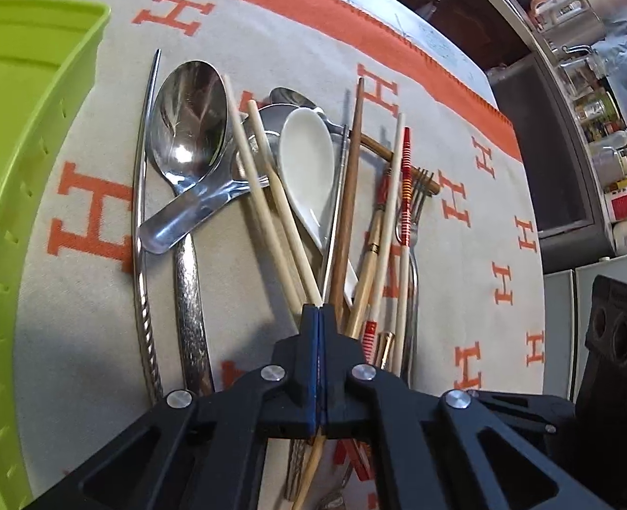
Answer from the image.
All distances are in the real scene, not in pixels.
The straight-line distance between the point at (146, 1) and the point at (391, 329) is 28 cm.
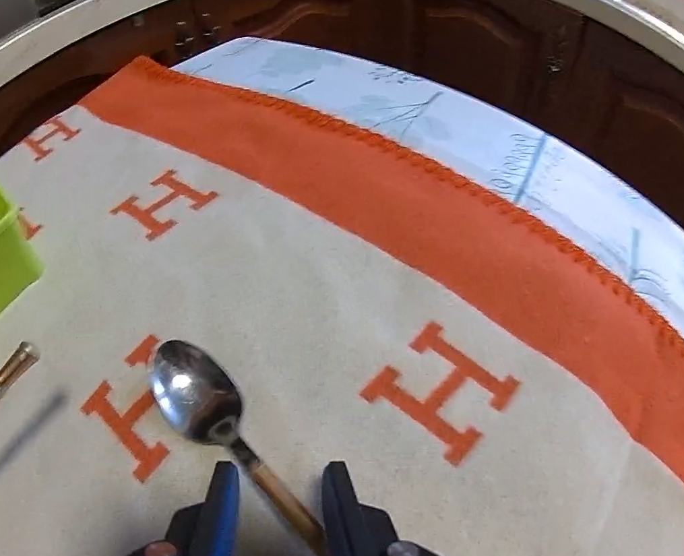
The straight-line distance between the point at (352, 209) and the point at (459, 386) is 10 cm.
